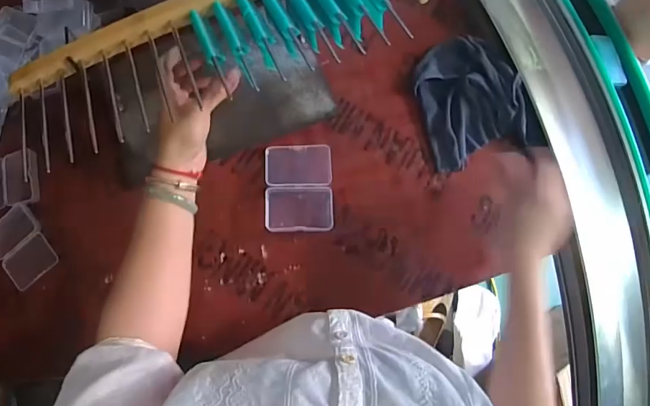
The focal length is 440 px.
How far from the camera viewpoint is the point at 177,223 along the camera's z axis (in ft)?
1.389

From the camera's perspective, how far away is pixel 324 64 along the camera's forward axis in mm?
594

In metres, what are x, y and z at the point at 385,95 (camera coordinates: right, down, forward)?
(0.087, -0.141, 0.588)

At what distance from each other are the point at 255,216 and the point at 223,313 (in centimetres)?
12.7

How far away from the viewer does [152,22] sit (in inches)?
16.88

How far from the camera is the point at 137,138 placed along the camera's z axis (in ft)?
1.786

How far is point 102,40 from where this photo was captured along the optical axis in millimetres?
420

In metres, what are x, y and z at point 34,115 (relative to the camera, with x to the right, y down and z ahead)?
(-0.432, -0.136, 0.558)

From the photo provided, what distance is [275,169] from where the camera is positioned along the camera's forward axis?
549 mm

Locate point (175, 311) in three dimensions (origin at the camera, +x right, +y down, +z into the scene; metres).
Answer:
(-0.148, 0.113, 0.425)

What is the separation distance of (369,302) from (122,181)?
359 mm

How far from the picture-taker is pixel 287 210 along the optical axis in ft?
1.823

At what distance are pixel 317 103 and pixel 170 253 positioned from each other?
0.927 ft

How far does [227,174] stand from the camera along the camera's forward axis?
55.2cm

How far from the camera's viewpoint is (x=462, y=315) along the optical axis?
130.4 centimetres

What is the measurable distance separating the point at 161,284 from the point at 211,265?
128 mm
